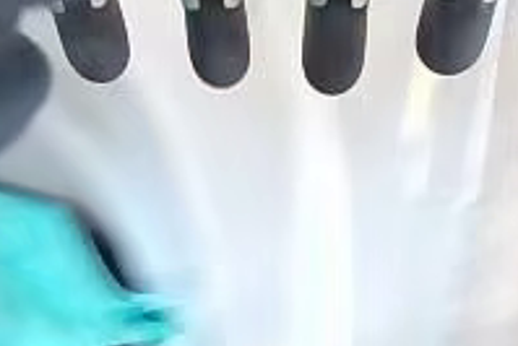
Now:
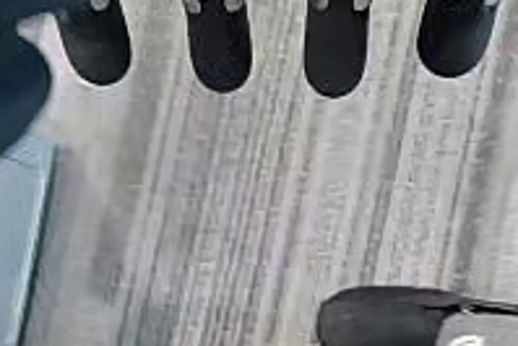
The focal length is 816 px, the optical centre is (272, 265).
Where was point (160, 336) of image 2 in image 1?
out of view
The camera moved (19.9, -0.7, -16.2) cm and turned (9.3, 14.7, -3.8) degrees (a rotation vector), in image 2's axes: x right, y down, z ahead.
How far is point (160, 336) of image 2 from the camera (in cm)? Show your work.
Same point in image 1: out of view, so can't triangulate
Estimated depth ~ 63.9 cm
